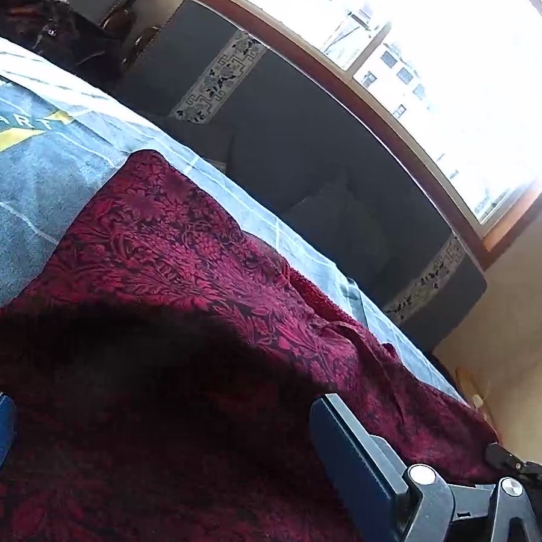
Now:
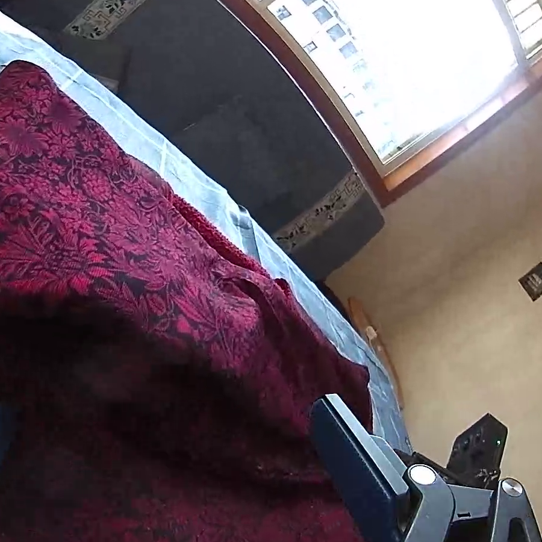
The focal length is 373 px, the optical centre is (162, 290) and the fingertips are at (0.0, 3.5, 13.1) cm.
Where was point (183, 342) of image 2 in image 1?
[285, 356]
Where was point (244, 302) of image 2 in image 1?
[341, 341]
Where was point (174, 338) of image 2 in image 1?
[277, 351]
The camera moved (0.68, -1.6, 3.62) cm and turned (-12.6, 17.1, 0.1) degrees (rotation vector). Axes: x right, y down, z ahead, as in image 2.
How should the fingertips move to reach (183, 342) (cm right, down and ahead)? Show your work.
Same point in image 1: (285, 356)
Lens distortion: too large to triangulate
Depth ≈ 13.6 cm
Right of the camera = (x - centre x) × depth / focal length = (183 - 162) × 13.6 / 373 = 0.8 cm
Down from the camera = (y - centre y) × depth / focal length = (342 - 290) × 13.6 / 373 = 1.9 cm
Offset = (right, down, depth) - fingertips = (0.8, 1.9, 13.6) - (0.0, 3.5, 13.1) = (0.8, -1.6, 0.5) cm
Would closing now pinch that exact spot? maybe
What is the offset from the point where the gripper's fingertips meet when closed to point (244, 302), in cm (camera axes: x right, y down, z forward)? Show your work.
Same point in image 1: (341, 341)
Lens distortion: too large to triangulate
Depth ≈ 22.0 cm
Right of the camera ≈ 5.0 cm
Down from the camera ≈ 0.7 cm
Offset = (right, down, depth) - fingertips = (5.0, 0.7, 22.0) - (0.0, 3.5, 13.1) = (5.0, -2.8, 8.9) cm
Would closing now pinch that exact spot? no
